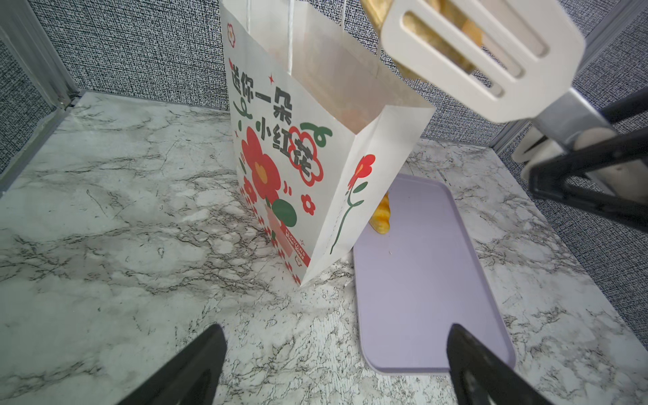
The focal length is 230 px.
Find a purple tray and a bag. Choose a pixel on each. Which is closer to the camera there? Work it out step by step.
Purple tray: at (422, 284), depth ≈ 40.5 cm
Bag: at (329, 125), depth ≈ 16.0 cm
Comparison: 16.0 < 40.5
Closer to the camera: bag
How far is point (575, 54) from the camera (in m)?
0.10
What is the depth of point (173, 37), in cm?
45.2
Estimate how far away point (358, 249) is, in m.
0.41
